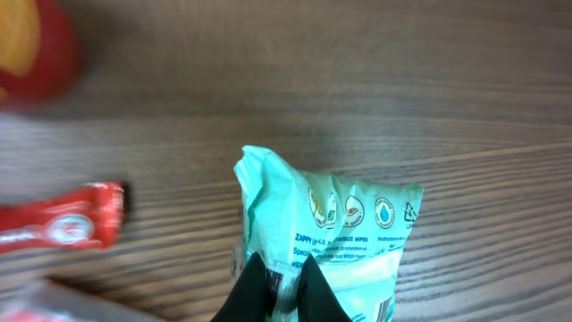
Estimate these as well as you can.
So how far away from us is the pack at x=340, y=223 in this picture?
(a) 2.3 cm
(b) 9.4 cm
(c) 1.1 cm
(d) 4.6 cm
b
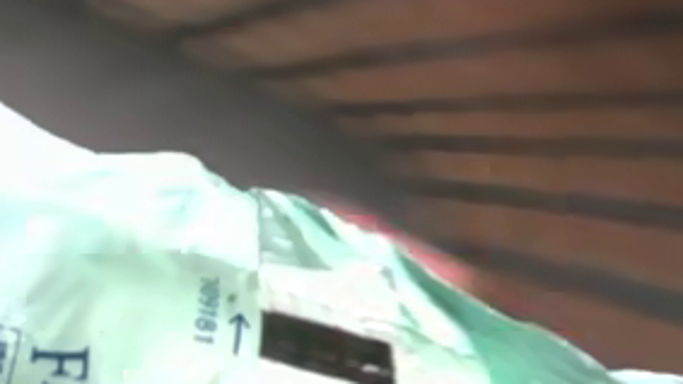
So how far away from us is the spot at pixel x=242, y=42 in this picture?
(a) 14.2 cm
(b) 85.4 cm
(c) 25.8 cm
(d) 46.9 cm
c
